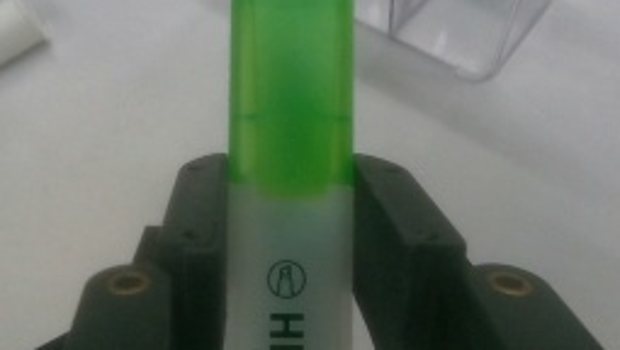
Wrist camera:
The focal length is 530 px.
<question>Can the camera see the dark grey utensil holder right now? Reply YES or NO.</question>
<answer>NO</answer>
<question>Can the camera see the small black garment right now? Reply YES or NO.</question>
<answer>NO</answer>
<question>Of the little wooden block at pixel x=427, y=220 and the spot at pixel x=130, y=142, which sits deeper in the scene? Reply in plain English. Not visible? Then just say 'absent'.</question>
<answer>absent</answer>
